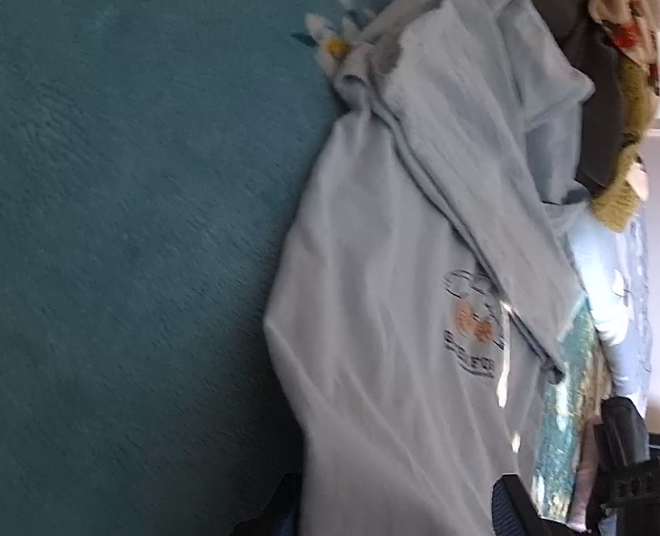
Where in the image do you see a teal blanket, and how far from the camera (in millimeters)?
(48, 230), 113 millimeters

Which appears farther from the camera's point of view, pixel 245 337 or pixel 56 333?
pixel 245 337

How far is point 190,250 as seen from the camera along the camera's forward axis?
14.9cm

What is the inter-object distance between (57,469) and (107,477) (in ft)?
0.062

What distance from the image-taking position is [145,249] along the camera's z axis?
13.6 centimetres

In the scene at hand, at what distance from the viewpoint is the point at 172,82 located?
0.145m

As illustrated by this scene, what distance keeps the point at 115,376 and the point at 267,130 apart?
0.377ft

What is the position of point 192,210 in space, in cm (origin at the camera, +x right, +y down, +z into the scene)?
(-5.1, -2.3, 15.0)

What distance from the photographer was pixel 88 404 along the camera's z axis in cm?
11.6

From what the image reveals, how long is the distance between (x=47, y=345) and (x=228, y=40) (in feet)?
0.451

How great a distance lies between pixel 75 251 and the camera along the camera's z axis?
0.119 m

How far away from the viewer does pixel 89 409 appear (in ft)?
0.380

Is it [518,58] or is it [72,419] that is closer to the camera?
[72,419]

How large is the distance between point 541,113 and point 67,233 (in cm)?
30.7

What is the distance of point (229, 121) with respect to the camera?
0.535ft

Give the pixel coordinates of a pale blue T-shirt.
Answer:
[392,299]

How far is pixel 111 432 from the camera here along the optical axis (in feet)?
0.393

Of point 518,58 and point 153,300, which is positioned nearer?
point 153,300

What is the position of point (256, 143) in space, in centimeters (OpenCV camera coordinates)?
(-3.2, -5.3, 17.2)
